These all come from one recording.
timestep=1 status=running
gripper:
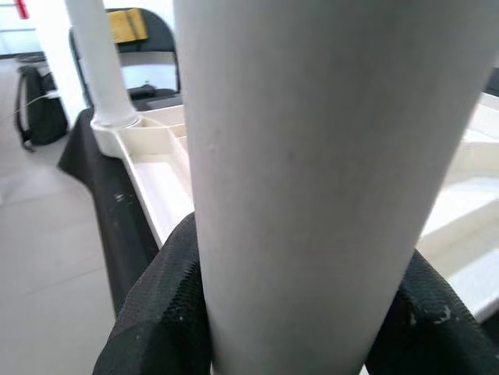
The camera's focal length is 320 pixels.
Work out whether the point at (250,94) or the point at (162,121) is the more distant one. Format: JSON {"result": "point at (162,121)"}
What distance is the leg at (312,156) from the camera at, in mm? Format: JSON {"result_mm": 47}
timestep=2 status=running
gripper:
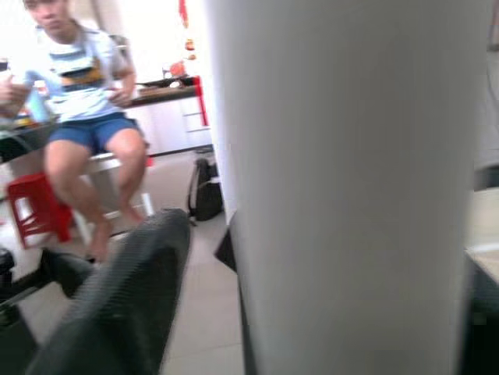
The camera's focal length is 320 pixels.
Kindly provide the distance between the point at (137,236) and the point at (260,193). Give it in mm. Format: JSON {"result_mm": 47}
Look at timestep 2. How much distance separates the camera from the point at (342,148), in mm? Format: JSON {"result_mm": 36}
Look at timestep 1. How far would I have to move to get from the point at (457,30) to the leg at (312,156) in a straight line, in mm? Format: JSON {"result_mm": 24}
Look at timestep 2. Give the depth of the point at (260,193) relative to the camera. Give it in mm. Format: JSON {"result_mm": 41}
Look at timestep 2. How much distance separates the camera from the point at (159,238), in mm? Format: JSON {"result_mm": 77}
